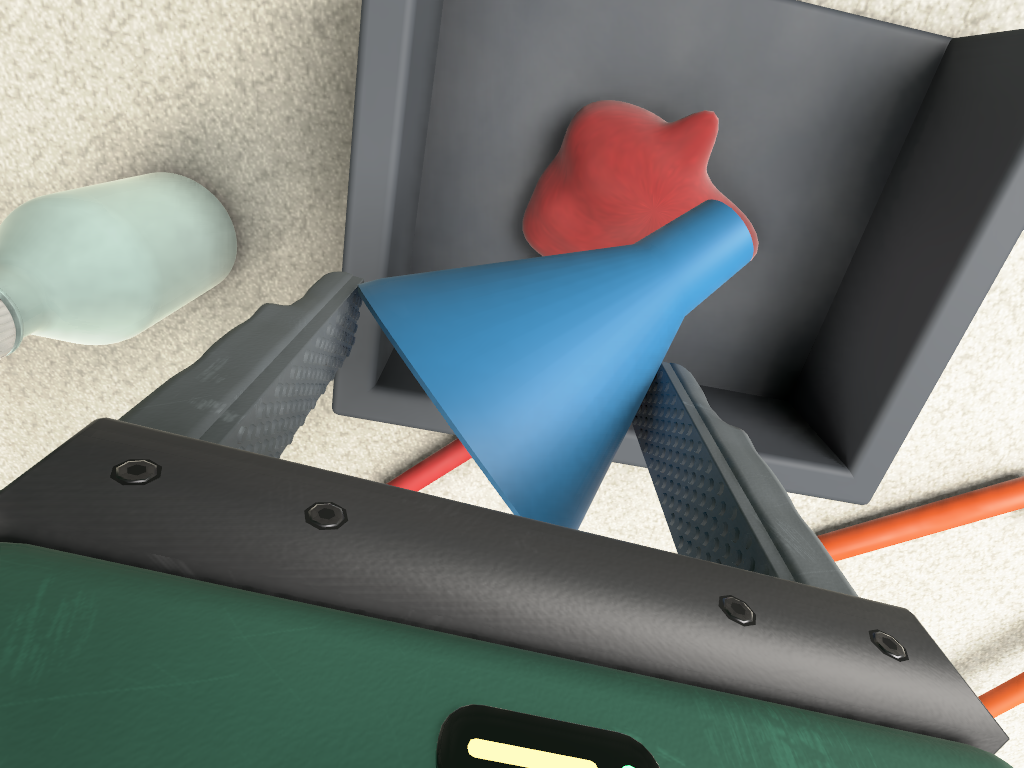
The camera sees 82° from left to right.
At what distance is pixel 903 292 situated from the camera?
0.934 feet

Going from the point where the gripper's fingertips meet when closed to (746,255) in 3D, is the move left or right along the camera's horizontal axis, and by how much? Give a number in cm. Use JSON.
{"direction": "right", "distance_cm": 7.4}

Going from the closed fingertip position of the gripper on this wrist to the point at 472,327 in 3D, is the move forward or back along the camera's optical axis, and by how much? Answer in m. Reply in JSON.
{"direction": "back", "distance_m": 0.043}

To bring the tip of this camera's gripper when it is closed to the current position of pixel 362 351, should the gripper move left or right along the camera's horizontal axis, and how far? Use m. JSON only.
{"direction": "left", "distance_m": 0.067}

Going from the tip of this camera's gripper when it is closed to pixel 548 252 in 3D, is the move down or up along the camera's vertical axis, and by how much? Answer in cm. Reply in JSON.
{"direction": "up", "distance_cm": 6.1}

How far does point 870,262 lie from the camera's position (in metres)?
0.313

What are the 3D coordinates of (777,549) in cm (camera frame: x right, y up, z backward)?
(4.8, -3.0, -10.8)

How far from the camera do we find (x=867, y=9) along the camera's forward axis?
0.285 meters

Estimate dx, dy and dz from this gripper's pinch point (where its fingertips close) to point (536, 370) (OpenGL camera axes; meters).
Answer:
(0.008, -0.006, 0.043)

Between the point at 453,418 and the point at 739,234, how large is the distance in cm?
10.7

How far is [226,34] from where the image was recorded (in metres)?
0.292

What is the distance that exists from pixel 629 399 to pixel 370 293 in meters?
0.074

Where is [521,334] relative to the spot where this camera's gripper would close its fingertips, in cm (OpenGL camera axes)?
(0.4, 0.3, 4.0)

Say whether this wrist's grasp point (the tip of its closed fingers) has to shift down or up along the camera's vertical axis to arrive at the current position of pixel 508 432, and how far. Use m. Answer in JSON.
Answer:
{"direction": "down", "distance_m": 0.020}

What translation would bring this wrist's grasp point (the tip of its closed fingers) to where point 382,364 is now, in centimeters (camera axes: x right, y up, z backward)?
(-6.2, 0.1, -10.8)

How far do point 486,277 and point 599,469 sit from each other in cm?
6.0

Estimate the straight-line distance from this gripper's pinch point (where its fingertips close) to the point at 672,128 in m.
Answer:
0.166

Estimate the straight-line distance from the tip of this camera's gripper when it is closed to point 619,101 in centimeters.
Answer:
17.1

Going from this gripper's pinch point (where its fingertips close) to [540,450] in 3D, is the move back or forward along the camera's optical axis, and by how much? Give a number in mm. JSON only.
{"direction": "back", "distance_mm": 46}

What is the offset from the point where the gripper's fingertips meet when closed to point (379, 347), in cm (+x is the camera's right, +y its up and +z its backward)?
(-5.9, 0.8, -9.0)
